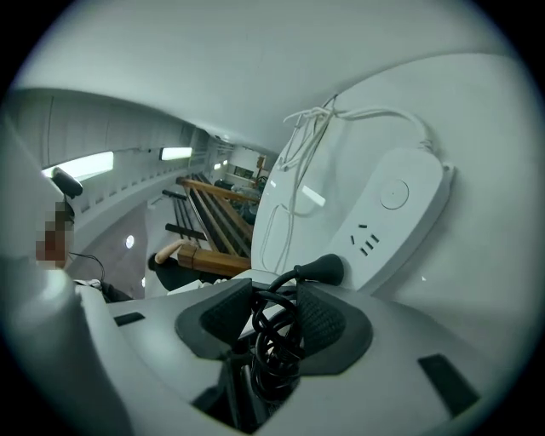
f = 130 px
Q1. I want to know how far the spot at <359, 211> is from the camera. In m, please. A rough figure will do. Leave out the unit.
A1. 0.1

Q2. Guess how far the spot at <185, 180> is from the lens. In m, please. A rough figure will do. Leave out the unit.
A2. 2.6

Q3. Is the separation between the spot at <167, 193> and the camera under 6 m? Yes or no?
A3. Yes

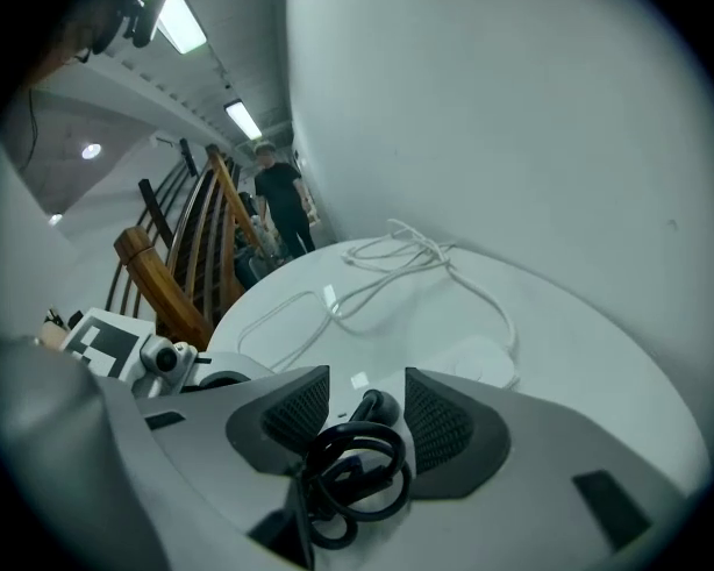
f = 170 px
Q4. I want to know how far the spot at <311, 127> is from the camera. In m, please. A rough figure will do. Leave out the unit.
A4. 1.1

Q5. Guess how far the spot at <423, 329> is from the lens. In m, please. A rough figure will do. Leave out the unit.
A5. 0.2

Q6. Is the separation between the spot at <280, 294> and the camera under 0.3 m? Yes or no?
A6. No

